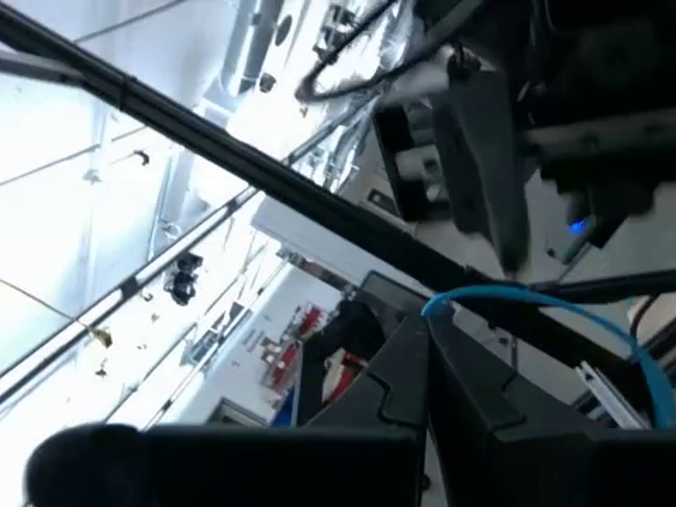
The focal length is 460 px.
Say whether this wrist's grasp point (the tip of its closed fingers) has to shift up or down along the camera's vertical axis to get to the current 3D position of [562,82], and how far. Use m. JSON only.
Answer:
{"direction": "up", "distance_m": 0.082}

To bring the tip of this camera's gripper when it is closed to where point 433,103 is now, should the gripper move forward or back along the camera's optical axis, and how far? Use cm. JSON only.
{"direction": "forward", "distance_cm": 6.1}

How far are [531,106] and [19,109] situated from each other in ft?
9.865

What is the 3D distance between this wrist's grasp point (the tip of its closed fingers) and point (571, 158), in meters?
0.106

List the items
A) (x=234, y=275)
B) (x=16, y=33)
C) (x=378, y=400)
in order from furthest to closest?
(x=234, y=275), (x=16, y=33), (x=378, y=400)

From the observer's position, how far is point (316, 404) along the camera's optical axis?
26.24 inches

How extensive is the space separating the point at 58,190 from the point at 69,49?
9.207 ft

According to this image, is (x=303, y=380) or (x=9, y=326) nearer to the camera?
(x=303, y=380)

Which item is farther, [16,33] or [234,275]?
[234,275]

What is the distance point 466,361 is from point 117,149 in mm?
3649

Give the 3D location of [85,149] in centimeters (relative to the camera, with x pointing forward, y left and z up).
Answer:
(306.8, 159.6, 65.8)

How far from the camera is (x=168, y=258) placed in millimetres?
4058

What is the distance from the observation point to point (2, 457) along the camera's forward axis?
3415mm

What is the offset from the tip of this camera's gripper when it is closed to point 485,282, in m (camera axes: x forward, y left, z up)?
(0.434, -0.158, -0.016)

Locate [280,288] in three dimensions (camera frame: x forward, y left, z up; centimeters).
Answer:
(493.7, 58.9, -36.7)

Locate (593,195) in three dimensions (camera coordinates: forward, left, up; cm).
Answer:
(17.6, -10.4, 2.4)

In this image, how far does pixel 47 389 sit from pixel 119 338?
645 millimetres

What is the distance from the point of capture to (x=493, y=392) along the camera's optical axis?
6.6 centimetres

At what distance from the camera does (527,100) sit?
0.168 metres

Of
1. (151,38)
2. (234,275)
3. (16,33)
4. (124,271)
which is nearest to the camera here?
(16,33)

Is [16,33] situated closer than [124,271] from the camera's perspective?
Yes

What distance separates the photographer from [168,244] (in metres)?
4.181

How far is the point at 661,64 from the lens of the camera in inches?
5.72

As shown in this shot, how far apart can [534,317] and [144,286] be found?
3.867m

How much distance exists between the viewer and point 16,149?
8.636 ft

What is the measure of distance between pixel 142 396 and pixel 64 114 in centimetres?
286.1

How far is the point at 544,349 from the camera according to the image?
55.0 centimetres
